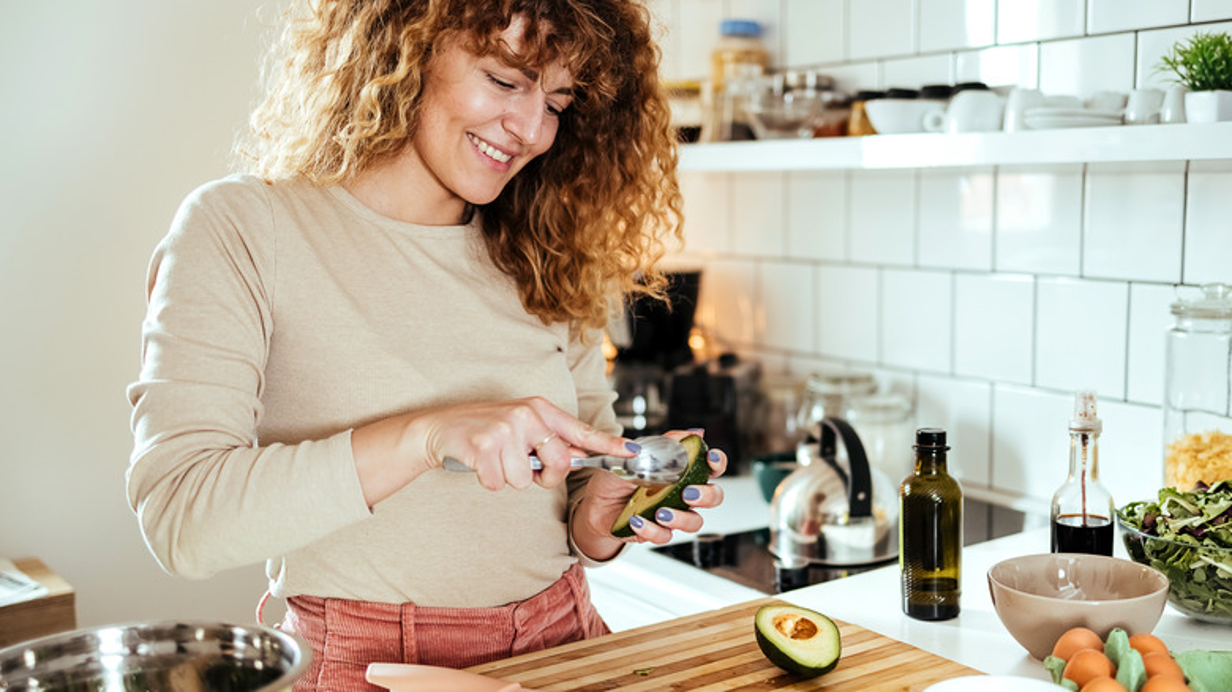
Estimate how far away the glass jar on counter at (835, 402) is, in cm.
218.8
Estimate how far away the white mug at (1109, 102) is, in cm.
160.6
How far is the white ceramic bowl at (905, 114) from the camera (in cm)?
185.1
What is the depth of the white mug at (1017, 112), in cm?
165.7
